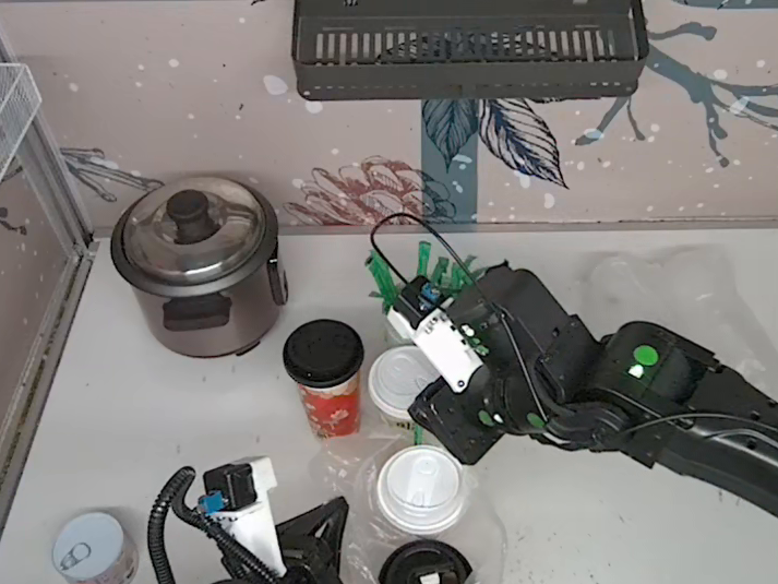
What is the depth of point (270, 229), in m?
1.012
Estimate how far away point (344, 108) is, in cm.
113.4
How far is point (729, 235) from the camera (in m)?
1.254
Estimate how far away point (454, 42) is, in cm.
106.7
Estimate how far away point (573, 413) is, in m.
0.513
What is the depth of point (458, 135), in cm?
116.4
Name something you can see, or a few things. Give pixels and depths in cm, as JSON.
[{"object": "white can left side", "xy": [92, 550], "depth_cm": 85.6}, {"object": "black hanging wire basket", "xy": [483, 39], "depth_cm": 108.1}, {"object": "silver rice cooker", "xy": [201, 267], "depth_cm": 93.6}]
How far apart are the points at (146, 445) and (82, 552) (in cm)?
18.2
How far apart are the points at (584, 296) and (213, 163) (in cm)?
58.7
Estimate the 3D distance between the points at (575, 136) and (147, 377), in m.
0.695
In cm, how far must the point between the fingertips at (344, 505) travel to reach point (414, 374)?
18.5
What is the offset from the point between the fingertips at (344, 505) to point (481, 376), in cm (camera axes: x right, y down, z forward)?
11.6, -12.5, -8.7
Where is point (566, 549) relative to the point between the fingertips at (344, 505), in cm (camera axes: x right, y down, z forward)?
23.8, 10.2, 19.7
